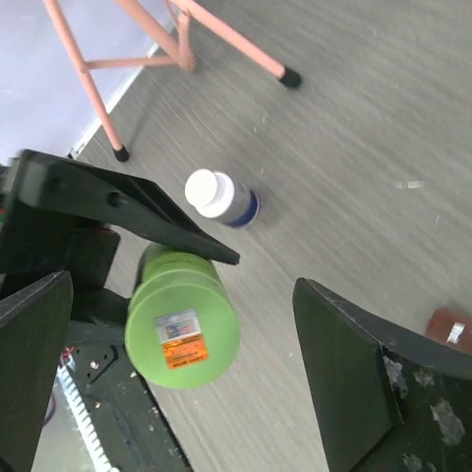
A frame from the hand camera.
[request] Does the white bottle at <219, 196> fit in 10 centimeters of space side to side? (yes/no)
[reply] Yes
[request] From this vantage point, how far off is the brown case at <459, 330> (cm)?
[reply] Around 33.8 centimeters
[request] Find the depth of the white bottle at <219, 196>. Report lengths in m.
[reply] Around 0.438 meters
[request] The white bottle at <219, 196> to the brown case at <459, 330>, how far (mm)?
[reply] Around 241 millimeters
